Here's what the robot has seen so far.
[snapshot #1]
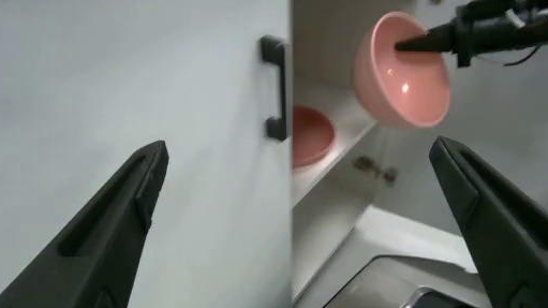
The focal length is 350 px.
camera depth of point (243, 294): 419 mm.
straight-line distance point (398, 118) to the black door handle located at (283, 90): 178 mm.
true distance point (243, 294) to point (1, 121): 333 mm.
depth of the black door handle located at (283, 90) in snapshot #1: 317 mm.
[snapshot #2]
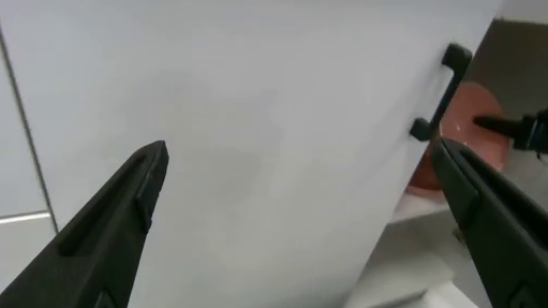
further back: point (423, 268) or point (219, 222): Point (423, 268).
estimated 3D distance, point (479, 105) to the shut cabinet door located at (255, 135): 435 mm.
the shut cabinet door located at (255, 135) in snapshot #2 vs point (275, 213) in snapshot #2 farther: Point (275, 213) in snapshot #2.
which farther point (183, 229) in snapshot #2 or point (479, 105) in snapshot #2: Point (479, 105) in snapshot #2.
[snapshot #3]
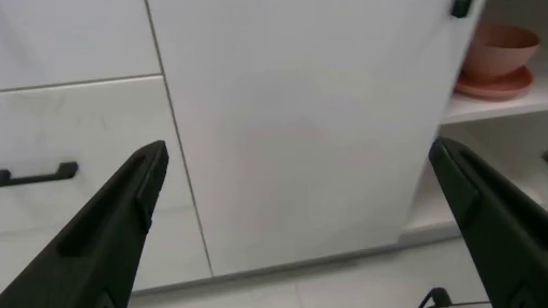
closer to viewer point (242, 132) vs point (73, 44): Point (73, 44).
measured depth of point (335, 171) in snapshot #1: 871 mm.
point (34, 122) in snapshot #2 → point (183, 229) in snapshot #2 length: 144 mm.
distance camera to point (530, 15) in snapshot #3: 751 mm.
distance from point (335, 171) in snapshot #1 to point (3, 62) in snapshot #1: 774 mm.
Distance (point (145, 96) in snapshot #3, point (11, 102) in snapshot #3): 139 mm.
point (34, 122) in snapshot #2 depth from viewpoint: 211 mm.
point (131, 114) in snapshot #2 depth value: 231 mm.
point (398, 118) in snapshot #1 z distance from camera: 425 mm.
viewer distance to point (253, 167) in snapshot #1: 334 mm.
